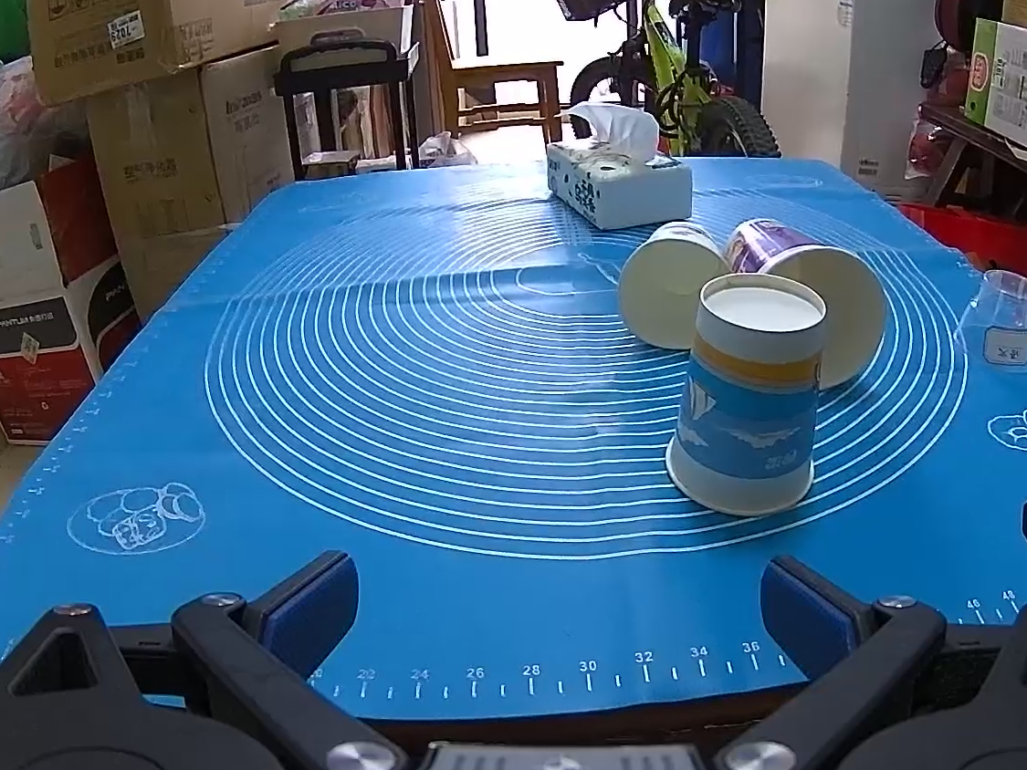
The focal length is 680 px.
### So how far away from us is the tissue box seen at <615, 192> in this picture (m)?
The depth is 0.546 metres.

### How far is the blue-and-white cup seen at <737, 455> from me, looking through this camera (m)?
I'd say 0.270 metres.

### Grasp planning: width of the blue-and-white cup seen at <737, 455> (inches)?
About 2.1 inches across.

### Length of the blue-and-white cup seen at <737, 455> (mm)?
102 millimetres or so.

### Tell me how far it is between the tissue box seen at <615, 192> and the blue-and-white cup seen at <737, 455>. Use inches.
Somewhere around 13.4 inches.

